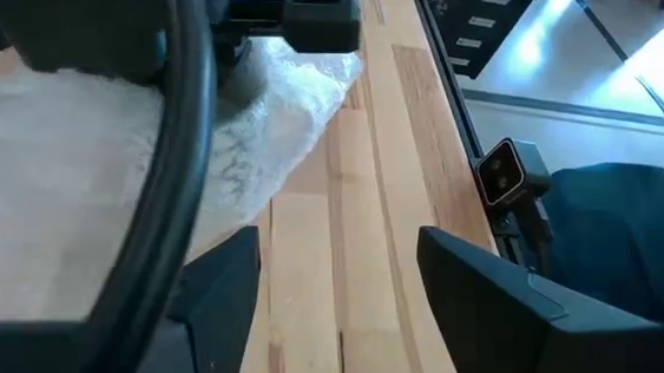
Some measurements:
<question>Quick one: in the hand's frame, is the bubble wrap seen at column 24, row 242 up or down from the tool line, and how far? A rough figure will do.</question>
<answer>65mm down</answer>
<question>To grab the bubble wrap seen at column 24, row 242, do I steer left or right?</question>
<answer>Left</answer>
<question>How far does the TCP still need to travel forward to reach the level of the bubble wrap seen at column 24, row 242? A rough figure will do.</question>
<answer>117mm</answer>
